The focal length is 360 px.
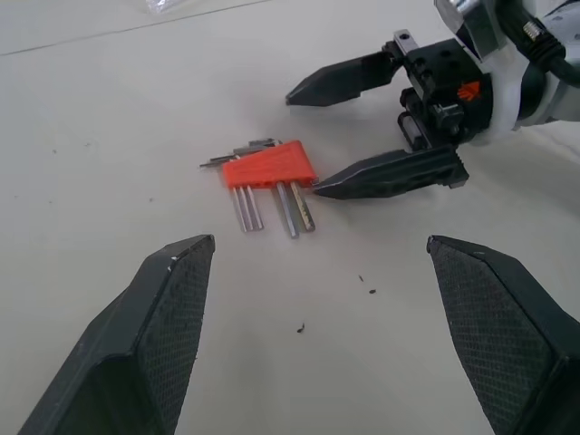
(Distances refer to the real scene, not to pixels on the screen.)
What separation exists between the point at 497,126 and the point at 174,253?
18.0cm

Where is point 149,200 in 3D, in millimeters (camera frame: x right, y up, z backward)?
(-70, 10, -180)

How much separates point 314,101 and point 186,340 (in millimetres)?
191

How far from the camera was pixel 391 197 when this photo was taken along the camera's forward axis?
19.0 cm

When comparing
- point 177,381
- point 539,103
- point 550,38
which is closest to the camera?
point 177,381

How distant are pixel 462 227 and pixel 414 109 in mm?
72

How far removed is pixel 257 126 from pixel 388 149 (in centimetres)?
8.5

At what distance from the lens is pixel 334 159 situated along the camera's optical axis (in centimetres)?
21.8

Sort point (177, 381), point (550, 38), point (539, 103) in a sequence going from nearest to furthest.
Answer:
point (177, 381) < point (550, 38) < point (539, 103)

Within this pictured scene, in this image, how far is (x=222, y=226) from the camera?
0.18 metres

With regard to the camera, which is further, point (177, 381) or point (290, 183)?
point (290, 183)

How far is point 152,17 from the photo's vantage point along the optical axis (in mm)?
277

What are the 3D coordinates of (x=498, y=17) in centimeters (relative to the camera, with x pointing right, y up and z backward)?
(9.0, 8.7, -15.2)

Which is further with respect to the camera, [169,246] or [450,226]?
[450,226]

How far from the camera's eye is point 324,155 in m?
0.22

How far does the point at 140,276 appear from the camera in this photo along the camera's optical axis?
0.234ft

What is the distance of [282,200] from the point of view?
19.2 cm

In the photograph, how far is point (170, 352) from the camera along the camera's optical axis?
2.72 inches

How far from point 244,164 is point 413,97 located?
0.11 metres

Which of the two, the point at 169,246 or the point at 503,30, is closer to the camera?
the point at 169,246

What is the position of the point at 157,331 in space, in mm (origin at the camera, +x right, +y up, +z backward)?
(-23, -20, -63)

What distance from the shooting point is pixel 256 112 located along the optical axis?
23.1 cm

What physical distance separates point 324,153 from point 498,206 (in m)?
0.11
